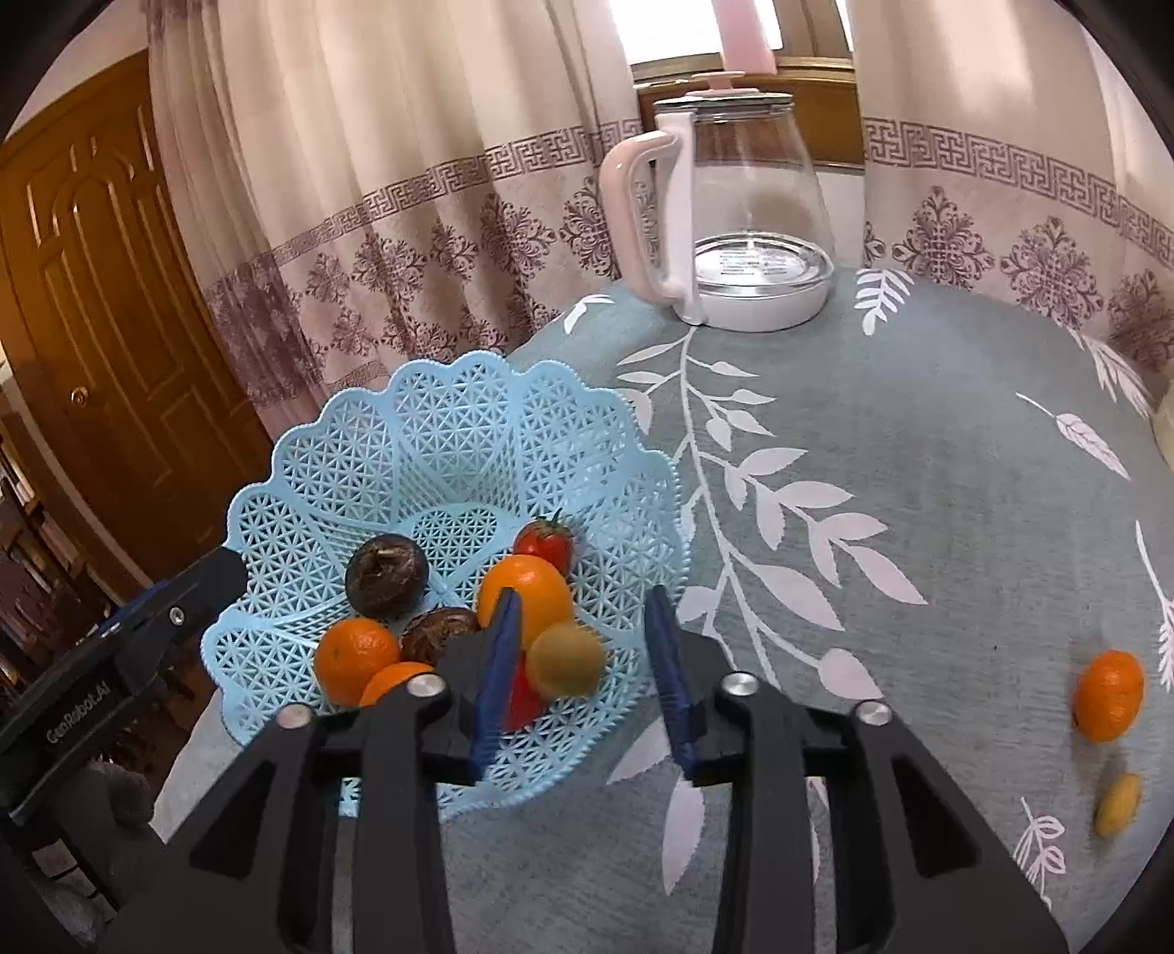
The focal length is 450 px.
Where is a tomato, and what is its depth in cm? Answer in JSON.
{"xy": [545, 541], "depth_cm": 18.5}
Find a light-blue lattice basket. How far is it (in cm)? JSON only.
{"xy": [441, 397], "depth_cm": 23.5}
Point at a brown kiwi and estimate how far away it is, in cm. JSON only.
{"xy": [566, 659], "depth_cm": 13.6}
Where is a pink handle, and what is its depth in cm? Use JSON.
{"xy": [621, 210], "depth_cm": 25.9}
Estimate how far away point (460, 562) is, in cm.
21.2
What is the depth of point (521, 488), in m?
0.230
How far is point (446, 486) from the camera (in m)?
0.240
